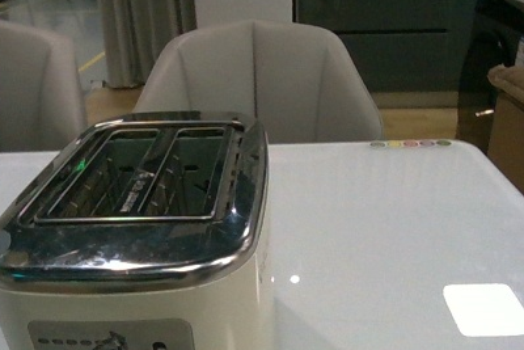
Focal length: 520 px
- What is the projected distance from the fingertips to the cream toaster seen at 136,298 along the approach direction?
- Looks like 12.2 centimeters.
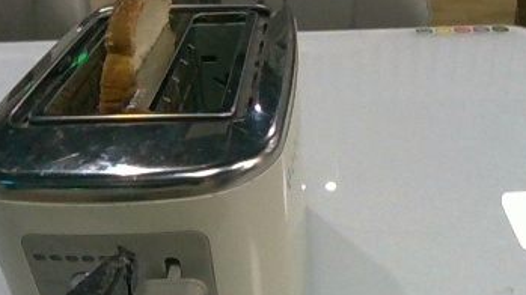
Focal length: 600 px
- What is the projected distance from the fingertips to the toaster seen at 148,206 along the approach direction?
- Looks like 12.3 centimeters.
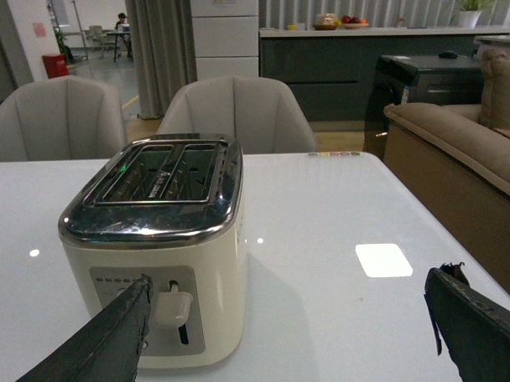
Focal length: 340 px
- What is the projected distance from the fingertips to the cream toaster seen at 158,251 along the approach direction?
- Looks like 12.2 centimeters.
